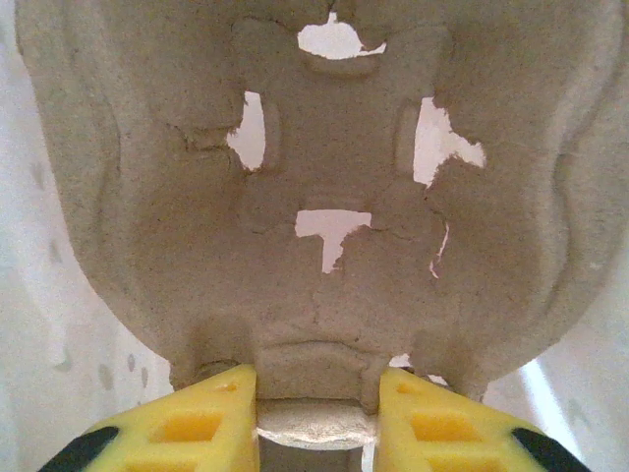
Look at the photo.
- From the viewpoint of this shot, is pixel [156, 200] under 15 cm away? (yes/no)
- yes
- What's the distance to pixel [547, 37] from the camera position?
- 6.5 cm
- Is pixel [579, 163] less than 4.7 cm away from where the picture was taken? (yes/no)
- no
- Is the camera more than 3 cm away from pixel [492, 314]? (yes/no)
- yes
